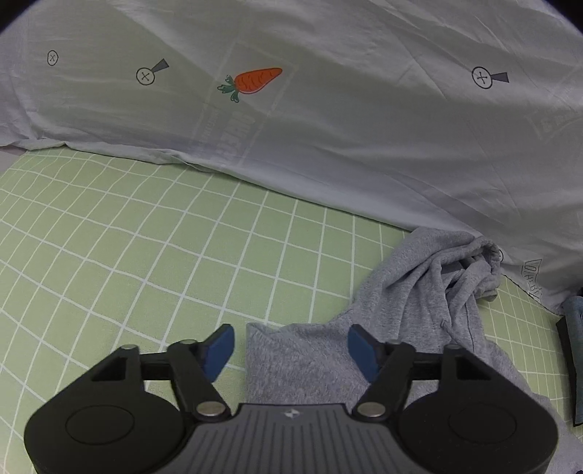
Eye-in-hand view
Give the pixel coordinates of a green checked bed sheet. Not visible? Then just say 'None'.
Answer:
(153,237)
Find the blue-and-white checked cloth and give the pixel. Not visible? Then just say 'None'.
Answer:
None
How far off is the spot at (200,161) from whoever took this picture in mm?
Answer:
315 mm
